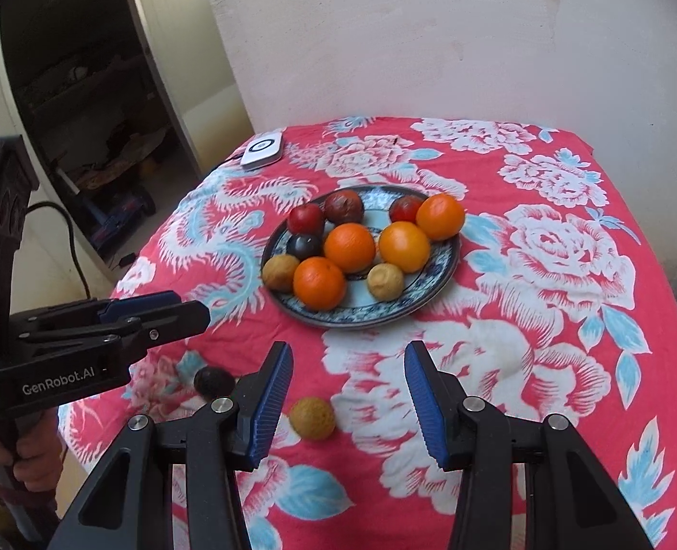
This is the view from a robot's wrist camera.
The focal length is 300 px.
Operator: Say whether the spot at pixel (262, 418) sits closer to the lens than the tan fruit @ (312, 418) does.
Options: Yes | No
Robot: Yes
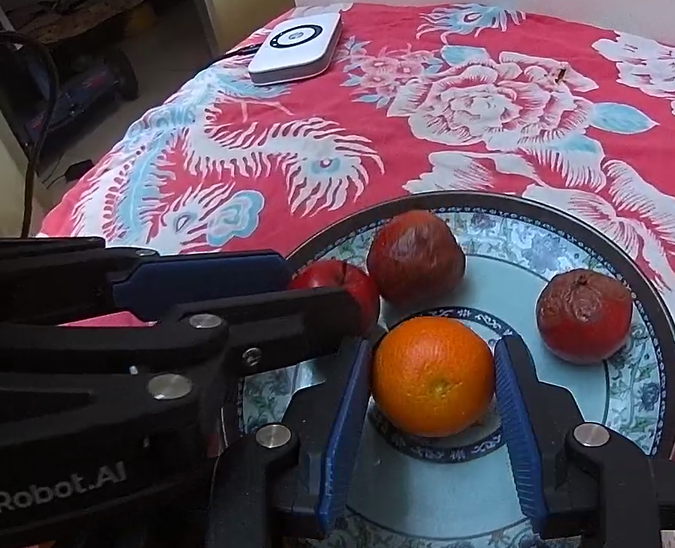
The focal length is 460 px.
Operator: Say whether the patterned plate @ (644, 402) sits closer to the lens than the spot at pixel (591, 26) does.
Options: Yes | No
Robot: Yes
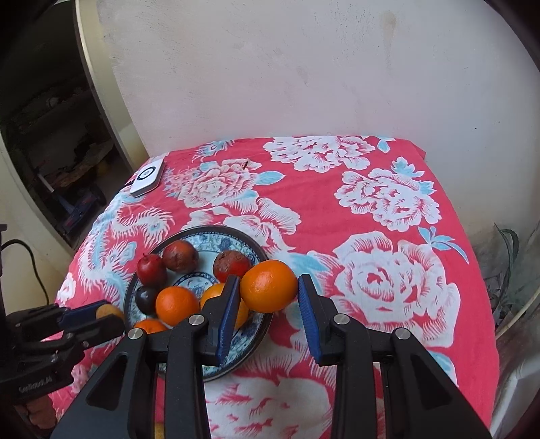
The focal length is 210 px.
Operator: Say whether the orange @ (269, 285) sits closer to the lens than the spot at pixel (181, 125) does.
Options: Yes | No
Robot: Yes
